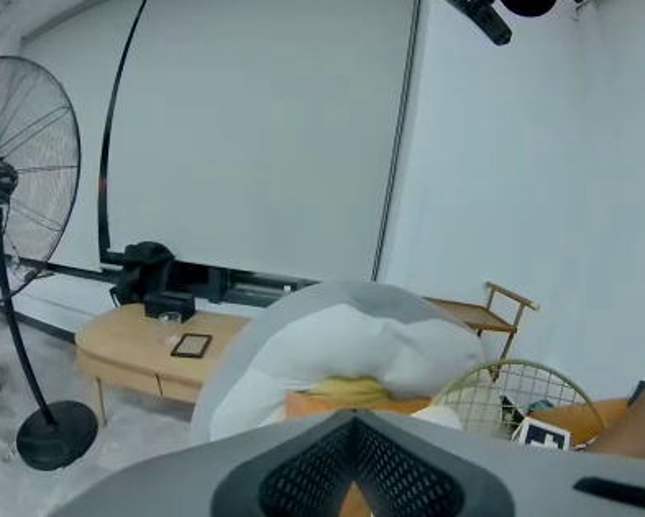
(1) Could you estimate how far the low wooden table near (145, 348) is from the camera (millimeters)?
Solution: 793 mm
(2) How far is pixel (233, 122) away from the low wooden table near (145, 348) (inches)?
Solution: 45.4 in
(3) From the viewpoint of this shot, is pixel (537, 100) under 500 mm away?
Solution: No
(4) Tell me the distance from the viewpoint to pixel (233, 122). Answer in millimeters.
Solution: 1242 mm
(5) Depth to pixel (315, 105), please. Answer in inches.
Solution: 47.1 in
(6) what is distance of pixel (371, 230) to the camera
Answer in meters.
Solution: 1.271 m
